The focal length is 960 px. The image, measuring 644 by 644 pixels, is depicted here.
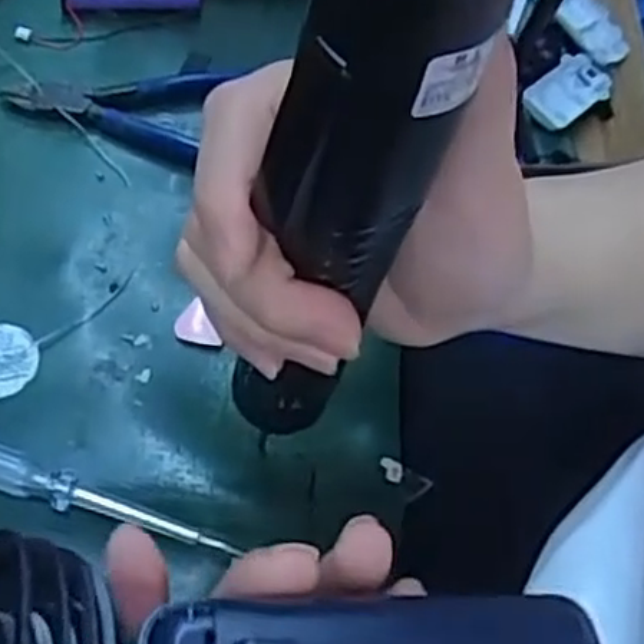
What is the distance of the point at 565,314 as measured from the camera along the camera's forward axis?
0.329 meters

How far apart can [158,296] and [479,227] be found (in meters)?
0.183

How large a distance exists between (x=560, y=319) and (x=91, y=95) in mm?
232

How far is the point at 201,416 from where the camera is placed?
1.245 ft

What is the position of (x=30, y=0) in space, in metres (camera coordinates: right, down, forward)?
(-0.146, -0.161, 0.457)

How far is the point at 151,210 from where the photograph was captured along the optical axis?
0.420 meters

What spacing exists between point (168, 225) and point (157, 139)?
0.141ft

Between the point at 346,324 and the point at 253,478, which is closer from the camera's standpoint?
the point at 346,324

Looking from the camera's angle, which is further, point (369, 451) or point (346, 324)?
point (369, 451)

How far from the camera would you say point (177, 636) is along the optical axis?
0.197m

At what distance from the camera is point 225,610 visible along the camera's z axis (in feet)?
0.666

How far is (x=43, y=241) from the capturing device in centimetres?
40.4

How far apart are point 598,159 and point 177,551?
0.603m

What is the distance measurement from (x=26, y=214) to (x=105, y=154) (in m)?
0.047

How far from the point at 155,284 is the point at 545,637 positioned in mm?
237

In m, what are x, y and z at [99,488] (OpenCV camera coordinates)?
(-0.082, 0.061, 0.350)

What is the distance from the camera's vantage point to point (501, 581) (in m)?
0.417

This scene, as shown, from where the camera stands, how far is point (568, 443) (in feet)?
1.490

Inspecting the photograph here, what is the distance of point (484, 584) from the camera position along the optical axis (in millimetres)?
416

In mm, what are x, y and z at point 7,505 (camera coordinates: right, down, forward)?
(-116, 68, 346)
